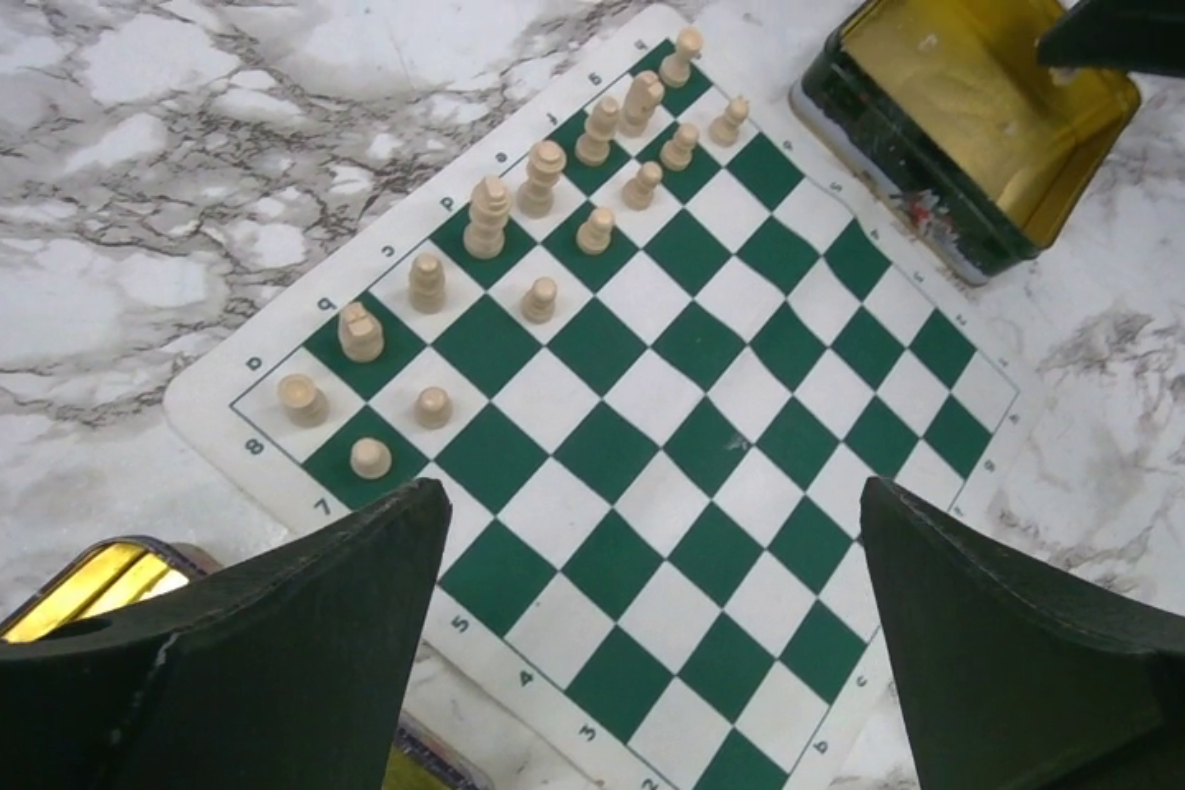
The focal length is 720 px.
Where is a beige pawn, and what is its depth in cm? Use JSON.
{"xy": [724, 124], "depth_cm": 39.1}
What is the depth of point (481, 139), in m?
0.354
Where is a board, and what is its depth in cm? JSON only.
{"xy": [759, 366], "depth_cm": 37.5}
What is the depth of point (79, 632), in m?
0.072
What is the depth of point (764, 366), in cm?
37.7
